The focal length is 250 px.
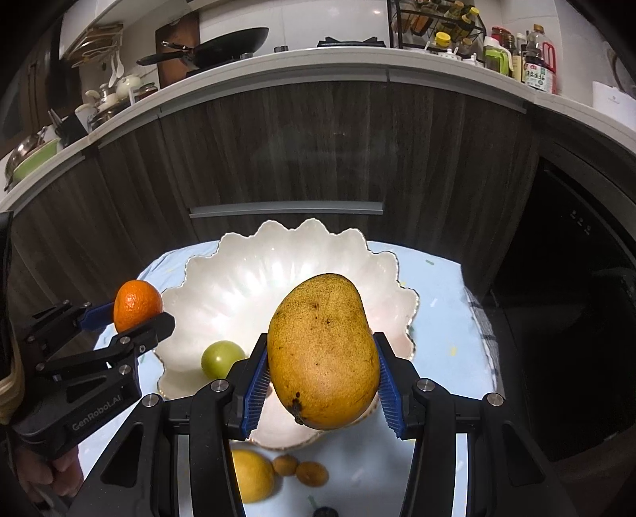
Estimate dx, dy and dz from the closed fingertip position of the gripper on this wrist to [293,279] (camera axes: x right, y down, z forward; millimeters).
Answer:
(-39, -30, 206)

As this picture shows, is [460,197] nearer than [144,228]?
Yes

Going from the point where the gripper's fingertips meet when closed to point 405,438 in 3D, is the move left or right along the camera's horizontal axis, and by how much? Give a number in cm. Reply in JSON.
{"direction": "right", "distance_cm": 2.5}

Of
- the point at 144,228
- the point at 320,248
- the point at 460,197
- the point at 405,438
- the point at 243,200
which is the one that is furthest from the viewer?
the point at 144,228

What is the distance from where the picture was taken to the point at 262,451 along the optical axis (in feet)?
0.606

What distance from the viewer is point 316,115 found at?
0.453 metres

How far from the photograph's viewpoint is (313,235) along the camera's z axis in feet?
1.076

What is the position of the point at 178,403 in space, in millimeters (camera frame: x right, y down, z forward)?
(-49, 44, 65)

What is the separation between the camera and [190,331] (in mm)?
258

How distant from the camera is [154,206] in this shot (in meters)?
0.661

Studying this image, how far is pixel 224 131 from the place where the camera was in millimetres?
489

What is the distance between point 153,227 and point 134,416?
90.4 cm

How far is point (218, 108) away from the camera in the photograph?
0.445 meters

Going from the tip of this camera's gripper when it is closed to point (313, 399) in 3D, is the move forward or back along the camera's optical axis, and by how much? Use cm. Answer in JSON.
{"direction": "back", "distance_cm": 5.1}

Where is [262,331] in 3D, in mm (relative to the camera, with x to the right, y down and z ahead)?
(-71, 68, 286)

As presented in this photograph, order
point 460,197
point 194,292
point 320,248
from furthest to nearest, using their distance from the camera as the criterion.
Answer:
point 460,197 → point 320,248 → point 194,292

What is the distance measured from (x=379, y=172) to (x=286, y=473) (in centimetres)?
58.0

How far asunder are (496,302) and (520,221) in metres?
0.272

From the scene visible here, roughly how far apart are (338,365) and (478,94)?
0.601 m

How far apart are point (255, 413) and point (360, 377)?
0.040 meters

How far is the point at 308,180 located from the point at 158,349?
1.634 feet

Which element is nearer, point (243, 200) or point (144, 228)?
point (243, 200)

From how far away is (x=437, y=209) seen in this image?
57.1 centimetres

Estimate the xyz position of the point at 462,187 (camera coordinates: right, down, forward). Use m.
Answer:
(0.351, -0.218, 0.514)

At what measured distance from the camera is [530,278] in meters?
0.461

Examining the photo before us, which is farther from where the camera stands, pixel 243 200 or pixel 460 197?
pixel 243 200

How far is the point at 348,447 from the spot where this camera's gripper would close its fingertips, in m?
0.136
